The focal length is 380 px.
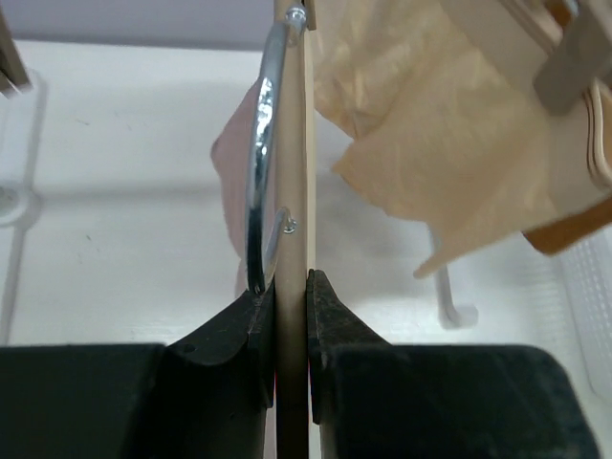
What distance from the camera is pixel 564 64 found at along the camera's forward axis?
6.17 inches

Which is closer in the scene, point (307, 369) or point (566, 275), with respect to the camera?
point (307, 369)

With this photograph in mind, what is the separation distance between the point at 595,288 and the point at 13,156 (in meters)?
0.705

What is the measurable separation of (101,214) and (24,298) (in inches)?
4.78

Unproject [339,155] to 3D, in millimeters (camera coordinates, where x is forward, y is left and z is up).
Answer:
(518, -43, 110)

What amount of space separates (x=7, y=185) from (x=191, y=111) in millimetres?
233

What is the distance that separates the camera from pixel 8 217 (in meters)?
0.409

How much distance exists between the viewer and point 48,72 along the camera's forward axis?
0.504 meters

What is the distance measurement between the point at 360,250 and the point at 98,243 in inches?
12.48

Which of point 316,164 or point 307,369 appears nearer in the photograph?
point 307,369

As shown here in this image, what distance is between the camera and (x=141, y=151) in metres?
0.484

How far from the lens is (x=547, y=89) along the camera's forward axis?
169 millimetres

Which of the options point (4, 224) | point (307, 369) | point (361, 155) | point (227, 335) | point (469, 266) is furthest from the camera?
point (469, 266)

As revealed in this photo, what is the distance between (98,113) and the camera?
0.494 metres

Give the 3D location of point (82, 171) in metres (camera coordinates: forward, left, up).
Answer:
(0.465, 0.283, 0.079)

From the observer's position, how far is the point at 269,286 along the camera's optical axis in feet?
0.387

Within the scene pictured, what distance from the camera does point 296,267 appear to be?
0.388 feet

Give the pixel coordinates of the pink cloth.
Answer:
[232, 182]
